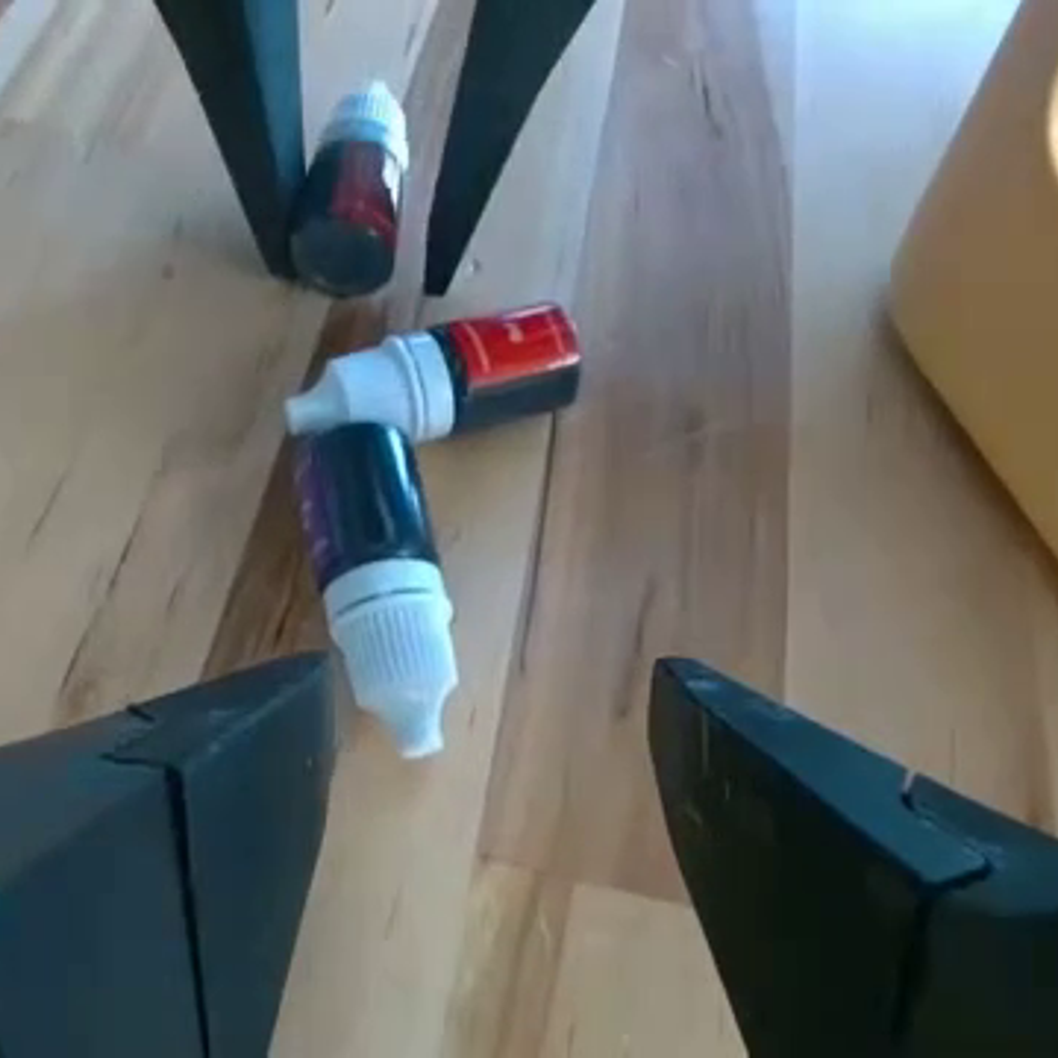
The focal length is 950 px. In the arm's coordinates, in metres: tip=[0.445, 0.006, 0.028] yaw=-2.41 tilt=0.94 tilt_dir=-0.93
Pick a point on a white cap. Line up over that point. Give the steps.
White cap: at (386, 601)
Where the gripper would land: (462, 782)
Error right in the image ~ -0.012 m
Error up in the image ~ 0.019 m
Image right, in the arm's axes = (cos(yaw), sin(yaw)) = (cos(-2.41), sin(-2.41)) = (-0.744, -0.668)
Image up, in the arm's axes = (-sin(yaw), cos(yaw)) = (0.668, -0.744)
Move = error right * image right + error up * image up = -0.012 * (-0.744, -0.668) + 0.019 * (0.668, -0.744) = (0.022, -0.006) m
Goal = tip + move = (0.445, 0.006) + (0.022, -0.006) = (0.467, 0.000) m
Length of the move = sqrt(0.022**2 + (-0.006)**2) = 0.023 m
Lined up before moving (within 0.02 m)? 0.023 >= 0.02, so no
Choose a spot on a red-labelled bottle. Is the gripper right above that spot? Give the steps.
Red-labelled bottle: at (477, 371)
Where the gripper would land: (462, 782)
Error right in the image ~ 0.001 m
Error up in the image ~ 0.061 m
Image right, in the arm's axes = (cos(yaw), sin(yaw)) = (cos(-2.41), sin(-2.41)) = (-0.744, -0.668)
Image up, in the arm's axes = (-sin(yaw), cos(yaw)) = (0.668, -0.744)
Move = error right * image right + error up * image up = 0.001 * (-0.744, -0.668) + 0.061 * (0.668, -0.744) = (0.040, -0.046) m
Goal = tip + move = (0.445, 0.006) + (0.040, -0.046) = (0.485, -0.040) m
Length of the move = sqrt(0.040**2 + (-0.046)**2) = 0.061 m
Lined up (within 0.02 m)? 0.061 >= 0.02, so no
